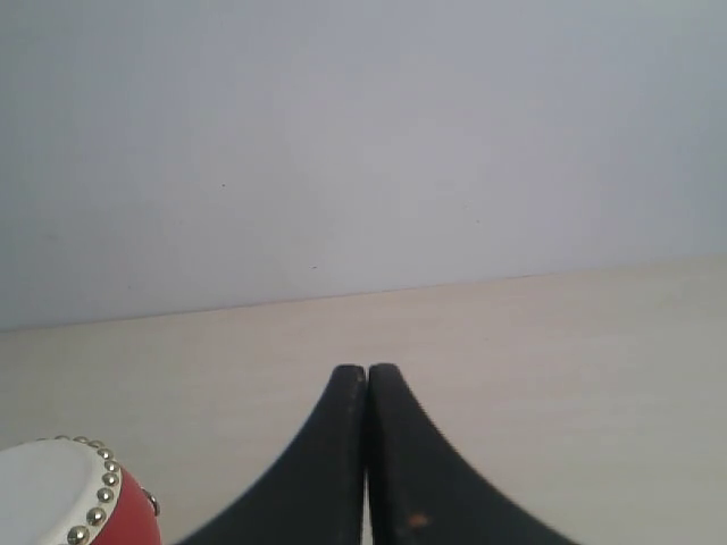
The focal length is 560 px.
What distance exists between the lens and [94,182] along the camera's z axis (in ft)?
2.097

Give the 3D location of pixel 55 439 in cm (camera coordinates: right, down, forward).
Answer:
(-17.8, 10.9, 32.7)

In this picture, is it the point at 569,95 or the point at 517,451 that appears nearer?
the point at 517,451

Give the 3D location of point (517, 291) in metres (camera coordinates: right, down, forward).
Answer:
(0.180, 0.046, 0.649)

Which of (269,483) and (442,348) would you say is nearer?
(269,483)

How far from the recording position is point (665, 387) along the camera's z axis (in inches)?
18.05

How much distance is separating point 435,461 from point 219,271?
0.635 metres

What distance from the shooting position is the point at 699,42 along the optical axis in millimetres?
568

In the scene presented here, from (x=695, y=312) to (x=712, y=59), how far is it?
258 millimetres

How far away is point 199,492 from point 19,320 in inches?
17.48

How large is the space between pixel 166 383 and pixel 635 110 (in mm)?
563

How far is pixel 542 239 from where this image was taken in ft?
2.175

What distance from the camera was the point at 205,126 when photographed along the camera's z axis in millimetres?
610

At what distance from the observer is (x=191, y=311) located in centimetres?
71.4

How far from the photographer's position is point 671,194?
2.093 ft

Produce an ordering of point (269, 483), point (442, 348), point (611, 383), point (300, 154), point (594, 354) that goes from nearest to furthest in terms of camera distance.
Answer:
point (269, 483) → point (611, 383) → point (594, 354) → point (442, 348) → point (300, 154)

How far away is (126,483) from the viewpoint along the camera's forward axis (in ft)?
1.000

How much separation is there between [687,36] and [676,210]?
0.622 feet

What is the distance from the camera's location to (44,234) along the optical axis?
668 mm

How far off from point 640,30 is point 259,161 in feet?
1.360

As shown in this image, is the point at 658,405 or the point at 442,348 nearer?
the point at 658,405

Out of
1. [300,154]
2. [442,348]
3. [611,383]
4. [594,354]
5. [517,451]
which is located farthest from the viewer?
[300,154]

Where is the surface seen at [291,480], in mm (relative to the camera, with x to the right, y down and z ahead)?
(-9, 30, 74)
